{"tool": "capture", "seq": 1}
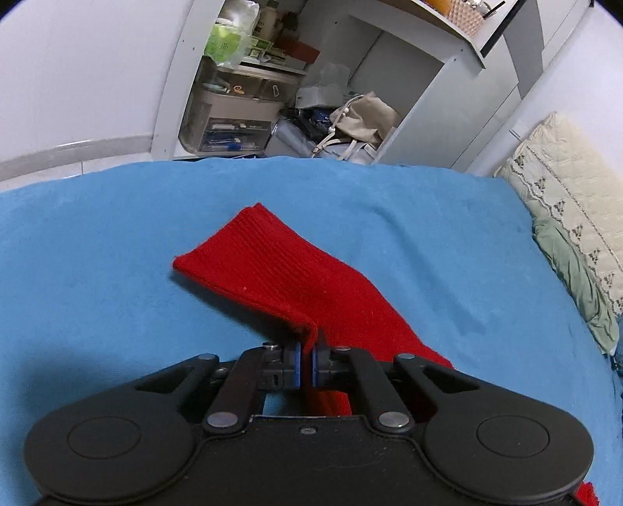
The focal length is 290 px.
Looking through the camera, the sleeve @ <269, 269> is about 19.0 cm away.
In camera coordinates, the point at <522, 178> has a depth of 115.0 cm.
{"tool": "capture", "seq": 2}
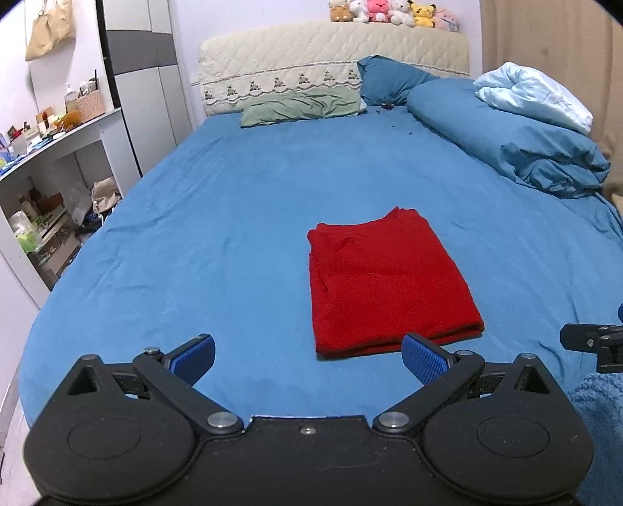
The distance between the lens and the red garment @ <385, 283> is 46.0 cm.
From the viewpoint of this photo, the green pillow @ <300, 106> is 134.6 cm away.
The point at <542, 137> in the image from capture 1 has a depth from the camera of 101.6 cm.
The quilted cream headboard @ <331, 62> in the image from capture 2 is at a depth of 149.8 cm.
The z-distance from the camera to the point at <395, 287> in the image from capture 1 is 28.9 cm.
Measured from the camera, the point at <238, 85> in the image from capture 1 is 68.3 cm away.
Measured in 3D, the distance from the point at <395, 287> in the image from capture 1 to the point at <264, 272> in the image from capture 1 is 15.5 cm.
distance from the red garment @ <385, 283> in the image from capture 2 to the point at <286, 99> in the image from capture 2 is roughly 132.7 cm
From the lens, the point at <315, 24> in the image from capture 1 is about 68.7 cm away.
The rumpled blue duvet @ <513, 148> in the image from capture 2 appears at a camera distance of 63.3 cm.
